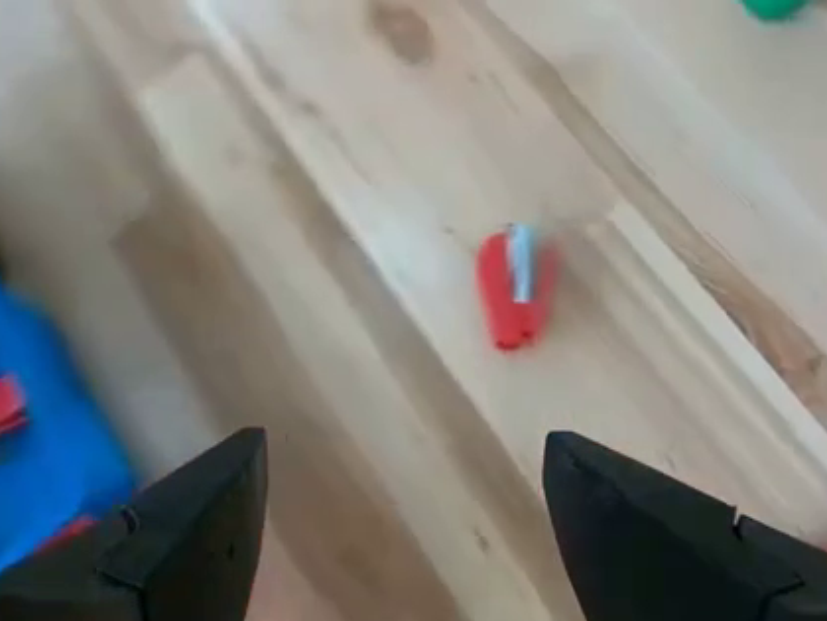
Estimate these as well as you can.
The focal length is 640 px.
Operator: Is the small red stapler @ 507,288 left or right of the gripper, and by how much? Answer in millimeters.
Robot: Something like 45 millimeters right.
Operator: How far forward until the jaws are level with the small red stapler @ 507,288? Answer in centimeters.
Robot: About 12.9 centimeters, forward only.
